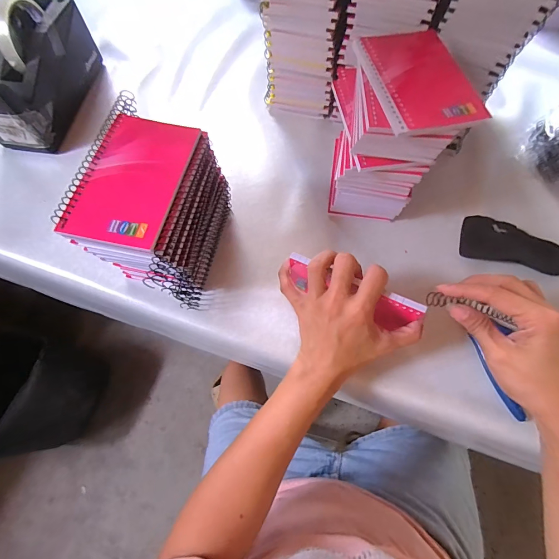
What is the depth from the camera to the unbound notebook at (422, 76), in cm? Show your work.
Edges: (395, 34), (446, 133)
Real size parallel to the image plane ≈ 10.6 cm
Apparent size = sqrt((446 - 395)^2 + (133 - 34)^2) = 111 px
Focal length ≈ 320 px
Distance from the camera = focal length * real size / apparent size = 320 * 10.6 / 111 = 30.6 cm
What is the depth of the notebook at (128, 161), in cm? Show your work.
Edges: (130, 93), (60, 234)
Real size parallel to the image plane ≈ 13.7 cm
Apparent size = sqrt((130 - 60)^2 + (234 - 93)^2) = 157 px
Distance from the camera = focal length * real size / apparent size = 320 * 13.7 / 157 = 27.9 cm
